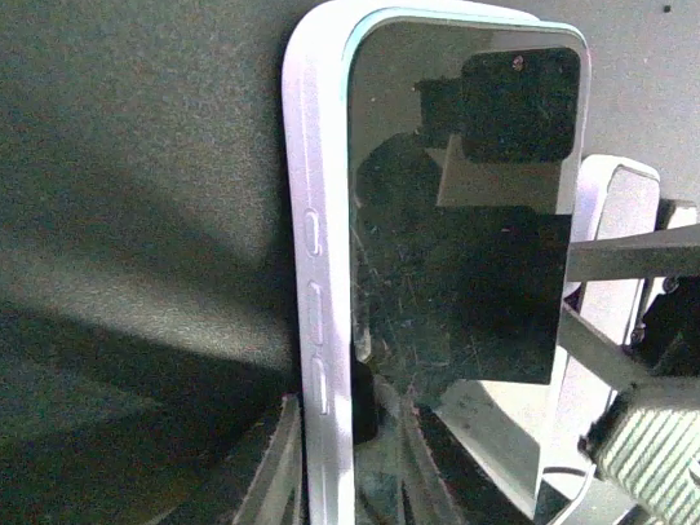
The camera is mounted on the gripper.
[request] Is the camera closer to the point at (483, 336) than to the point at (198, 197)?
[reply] No
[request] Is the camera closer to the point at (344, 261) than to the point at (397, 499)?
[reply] Yes
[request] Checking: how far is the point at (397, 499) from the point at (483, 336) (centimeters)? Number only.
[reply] 3.9
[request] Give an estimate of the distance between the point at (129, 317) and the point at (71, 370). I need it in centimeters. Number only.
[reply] 1.0
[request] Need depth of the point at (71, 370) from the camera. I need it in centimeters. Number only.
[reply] 6.6
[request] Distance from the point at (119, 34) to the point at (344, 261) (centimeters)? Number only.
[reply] 4.4
